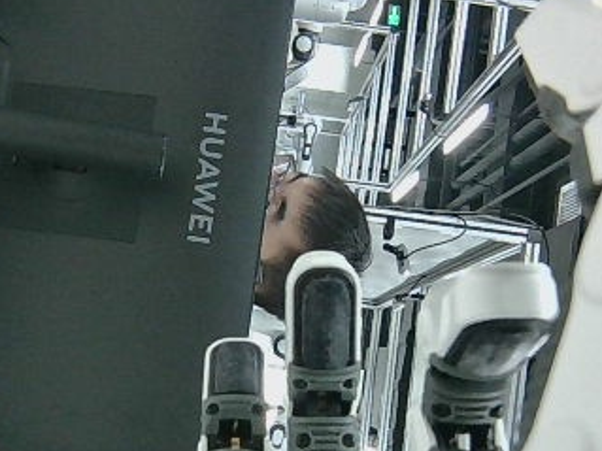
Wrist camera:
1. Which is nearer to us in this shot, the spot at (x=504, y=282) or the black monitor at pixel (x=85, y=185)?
The spot at (x=504, y=282).
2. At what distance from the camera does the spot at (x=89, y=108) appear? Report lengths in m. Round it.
About 0.72 metres.
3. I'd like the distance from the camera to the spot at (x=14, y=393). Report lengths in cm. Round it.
About 68 centimetres.
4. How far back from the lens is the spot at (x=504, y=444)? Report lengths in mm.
About 184 millimetres.
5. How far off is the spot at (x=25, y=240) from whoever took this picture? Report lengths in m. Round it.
About 0.70 metres.
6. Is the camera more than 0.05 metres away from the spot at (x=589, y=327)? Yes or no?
Yes.
